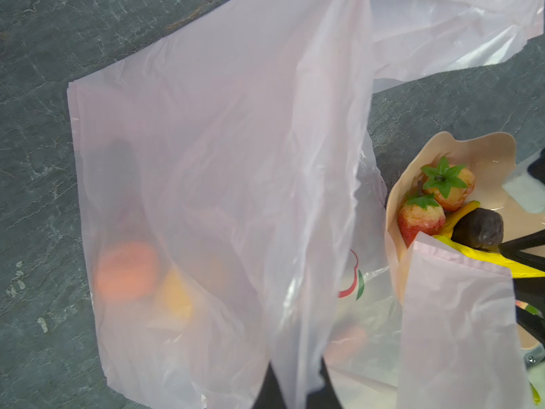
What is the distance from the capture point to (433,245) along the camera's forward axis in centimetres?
14.3

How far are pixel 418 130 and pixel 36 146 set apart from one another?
19.67 inches

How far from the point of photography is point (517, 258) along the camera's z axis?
0.704 feet

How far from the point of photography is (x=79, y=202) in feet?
0.959

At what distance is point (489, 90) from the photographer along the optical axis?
341 millimetres

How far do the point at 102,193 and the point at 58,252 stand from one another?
0.080m

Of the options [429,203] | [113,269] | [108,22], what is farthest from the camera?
[108,22]

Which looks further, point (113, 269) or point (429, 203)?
point (113, 269)

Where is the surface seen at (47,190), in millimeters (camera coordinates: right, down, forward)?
(-261, -15, 292)

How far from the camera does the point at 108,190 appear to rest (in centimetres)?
28.9

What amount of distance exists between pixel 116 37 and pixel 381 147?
379 millimetres

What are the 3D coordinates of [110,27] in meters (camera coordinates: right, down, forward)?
(-0.205, -0.213, 0.310)

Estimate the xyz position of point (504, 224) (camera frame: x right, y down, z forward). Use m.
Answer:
(0.331, 0.027, 0.299)

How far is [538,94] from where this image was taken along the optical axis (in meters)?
0.347

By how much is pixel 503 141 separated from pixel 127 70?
0.479 meters

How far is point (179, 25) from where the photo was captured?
31.6 centimetres

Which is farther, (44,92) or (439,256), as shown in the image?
(44,92)

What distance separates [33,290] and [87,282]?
55 millimetres

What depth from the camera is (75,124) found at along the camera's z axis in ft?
0.978

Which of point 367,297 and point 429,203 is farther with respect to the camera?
point 367,297

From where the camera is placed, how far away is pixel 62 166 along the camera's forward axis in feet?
0.967

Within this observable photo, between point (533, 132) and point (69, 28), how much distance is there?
69.0cm

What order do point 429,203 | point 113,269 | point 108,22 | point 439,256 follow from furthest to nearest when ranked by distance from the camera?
1. point 108,22
2. point 113,269
3. point 429,203
4. point 439,256
